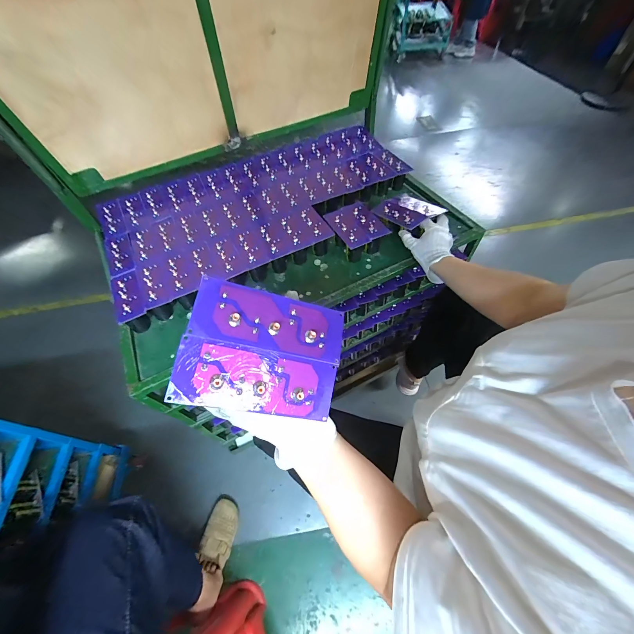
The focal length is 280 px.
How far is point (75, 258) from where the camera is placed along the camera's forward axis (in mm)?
2193

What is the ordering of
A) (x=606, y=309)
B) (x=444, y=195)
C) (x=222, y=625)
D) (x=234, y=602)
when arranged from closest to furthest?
(x=606, y=309) < (x=222, y=625) < (x=234, y=602) < (x=444, y=195)

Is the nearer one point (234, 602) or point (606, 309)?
point (606, 309)

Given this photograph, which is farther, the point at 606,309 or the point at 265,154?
the point at 265,154

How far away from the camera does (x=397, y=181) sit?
826mm

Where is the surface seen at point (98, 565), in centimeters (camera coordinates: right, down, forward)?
(-37.8, 43.0, 48.1)

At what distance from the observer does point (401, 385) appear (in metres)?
1.022

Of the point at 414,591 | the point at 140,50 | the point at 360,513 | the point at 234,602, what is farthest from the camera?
the point at 234,602

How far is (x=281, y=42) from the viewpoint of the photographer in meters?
0.675

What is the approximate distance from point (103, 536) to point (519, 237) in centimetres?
225.6

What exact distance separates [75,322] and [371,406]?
5.104 feet

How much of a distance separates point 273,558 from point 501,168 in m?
2.886

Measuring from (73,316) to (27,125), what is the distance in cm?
125.8

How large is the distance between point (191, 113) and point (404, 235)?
1.881 feet

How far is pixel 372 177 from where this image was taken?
0.775 metres

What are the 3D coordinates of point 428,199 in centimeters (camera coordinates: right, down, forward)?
(31.0, -32.7, 77.6)

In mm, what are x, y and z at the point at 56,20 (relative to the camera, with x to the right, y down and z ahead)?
(-430, -489, 459)

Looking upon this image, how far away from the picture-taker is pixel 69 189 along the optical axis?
26.10 inches

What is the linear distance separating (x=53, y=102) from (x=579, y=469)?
36.10 inches

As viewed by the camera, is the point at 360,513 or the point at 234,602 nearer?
the point at 360,513

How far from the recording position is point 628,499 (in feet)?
0.463

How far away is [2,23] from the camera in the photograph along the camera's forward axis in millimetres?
435

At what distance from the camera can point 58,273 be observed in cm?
216.9
